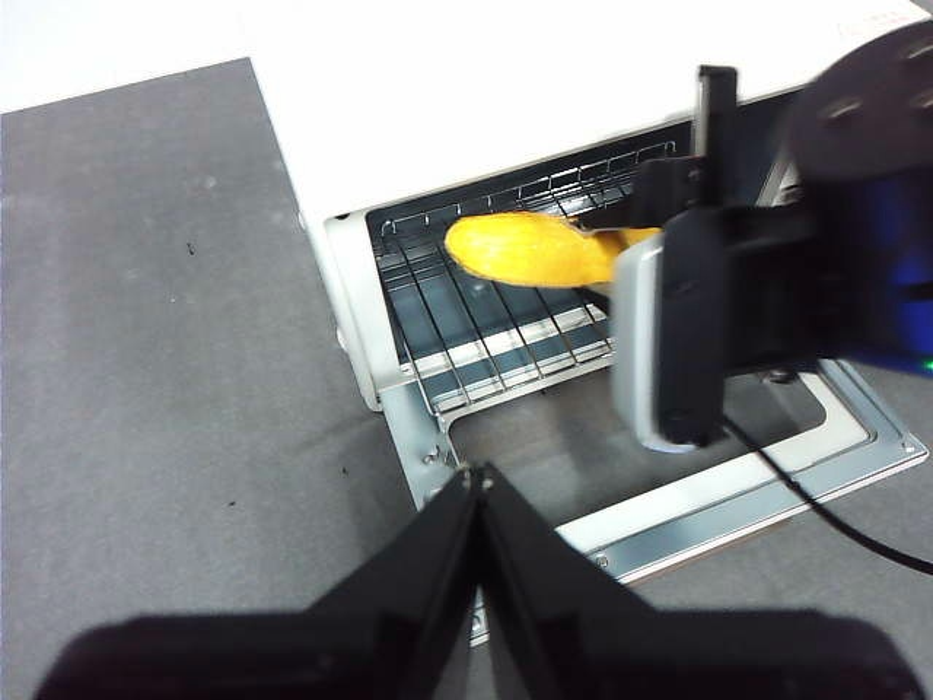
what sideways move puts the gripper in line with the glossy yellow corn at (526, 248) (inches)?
0.9 to the right

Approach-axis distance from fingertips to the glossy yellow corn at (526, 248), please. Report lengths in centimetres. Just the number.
21.7

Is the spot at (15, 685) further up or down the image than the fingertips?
down

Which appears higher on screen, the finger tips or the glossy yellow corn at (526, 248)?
the glossy yellow corn at (526, 248)

